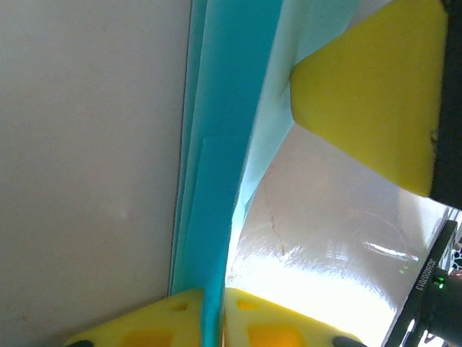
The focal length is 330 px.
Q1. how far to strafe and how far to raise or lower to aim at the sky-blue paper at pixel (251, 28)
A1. Right 9 millimeters, up 71 millimeters

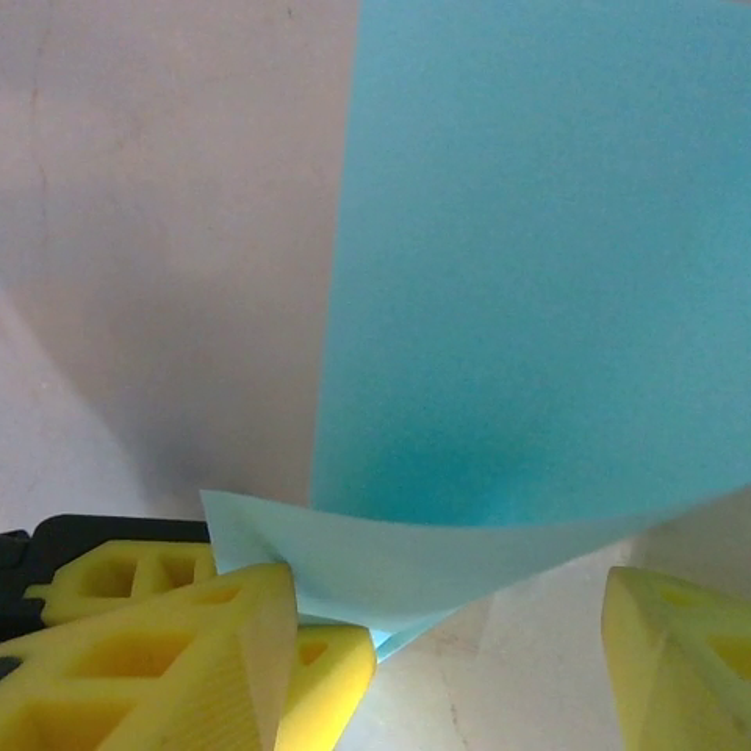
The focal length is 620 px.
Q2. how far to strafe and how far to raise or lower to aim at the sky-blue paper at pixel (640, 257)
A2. Right 25 millimeters, up 49 millimeters

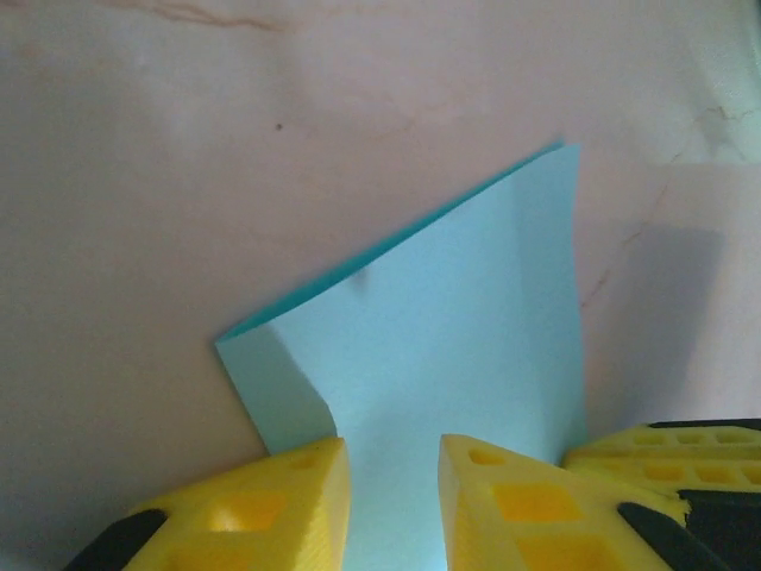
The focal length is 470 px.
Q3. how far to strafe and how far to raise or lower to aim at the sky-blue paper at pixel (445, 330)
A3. Right 13 millimeters, up 18 millimeters

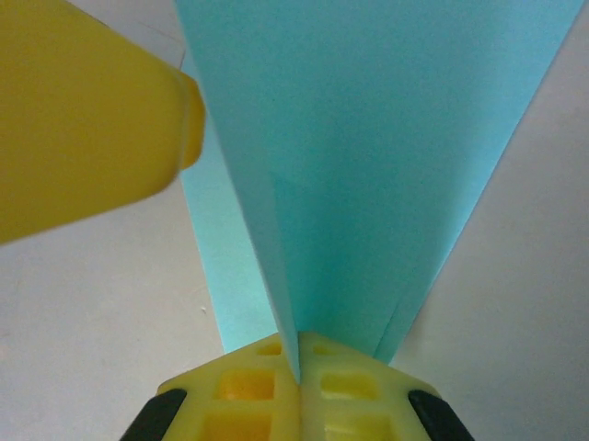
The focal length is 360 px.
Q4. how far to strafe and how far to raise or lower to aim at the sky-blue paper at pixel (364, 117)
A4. Right 16 millimeters, up 56 millimeters

